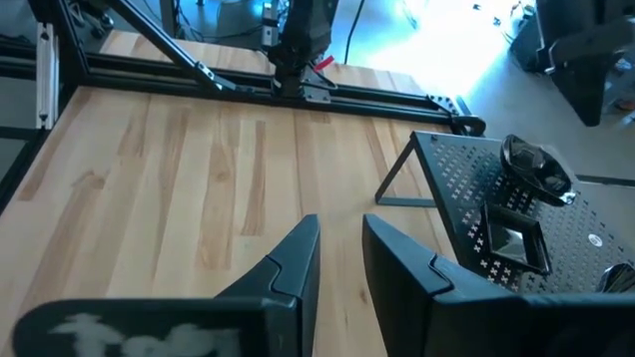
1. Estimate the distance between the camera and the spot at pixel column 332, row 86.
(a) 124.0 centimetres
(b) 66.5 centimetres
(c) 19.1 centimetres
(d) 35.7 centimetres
b
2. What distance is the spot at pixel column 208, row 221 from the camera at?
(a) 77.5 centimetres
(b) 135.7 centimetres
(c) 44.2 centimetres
c
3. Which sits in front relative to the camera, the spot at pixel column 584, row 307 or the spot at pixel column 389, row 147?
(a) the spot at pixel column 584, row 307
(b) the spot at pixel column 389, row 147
a
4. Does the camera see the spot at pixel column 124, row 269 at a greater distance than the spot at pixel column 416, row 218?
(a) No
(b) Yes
a
